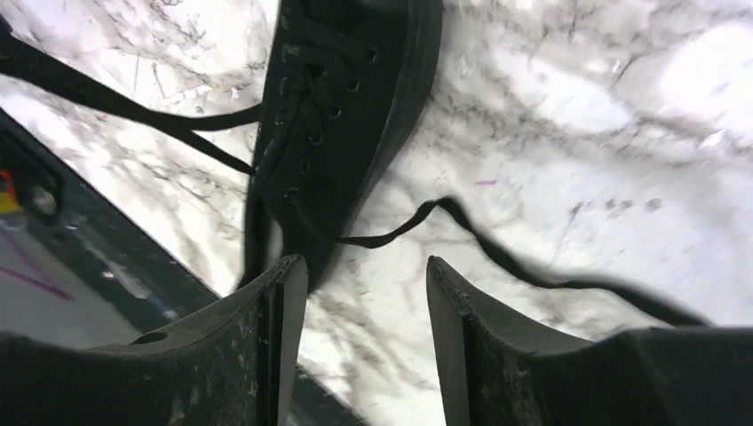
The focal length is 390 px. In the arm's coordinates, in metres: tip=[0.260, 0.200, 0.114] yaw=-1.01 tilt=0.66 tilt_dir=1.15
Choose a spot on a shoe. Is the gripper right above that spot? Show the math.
Shoe: pixel (344, 68)
Where the gripper would land: (436, 194)
Gap right in the image ≈ -0.038 m
Gap up in the image ≈ 0.072 m
Image right, in the arm's axes = (cos(yaw), sin(yaw)) = (cos(-1.01), sin(-1.01)) = (0.532, -0.847)
Image up, in the arm's axes = (-sin(yaw), cos(yaw)) = (0.847, 0.532)
Move = gap right × image right + gap up × image up = -0.038 × (0.532, -0.847) + 0.072 × (0.847, 0.532) = (0.041, 0.070) m
New position = tip + move = (0.260, 0.200) + (0.041, 0.070) = (0.301, 0.270) m
Distance to move = √(0.041² + 0.070²) = 0.081 m
Lined up (within 0.02 m)? 0.081 ≥ 0.02, so no
